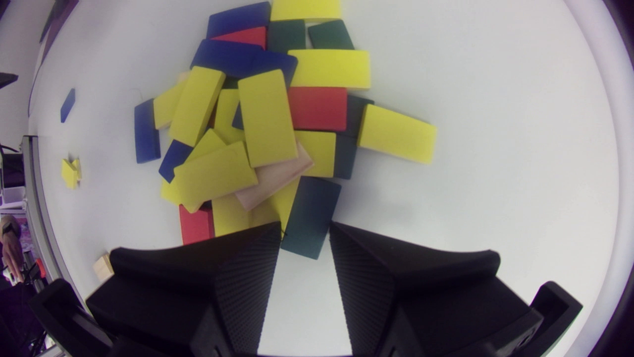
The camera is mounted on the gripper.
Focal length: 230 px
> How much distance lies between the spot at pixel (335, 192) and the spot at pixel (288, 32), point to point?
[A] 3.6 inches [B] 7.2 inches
A
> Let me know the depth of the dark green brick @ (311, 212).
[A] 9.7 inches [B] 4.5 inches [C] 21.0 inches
B
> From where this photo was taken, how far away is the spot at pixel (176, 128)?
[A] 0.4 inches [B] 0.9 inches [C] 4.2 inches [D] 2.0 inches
C
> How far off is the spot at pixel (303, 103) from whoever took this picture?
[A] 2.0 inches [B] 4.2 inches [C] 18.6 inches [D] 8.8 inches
B
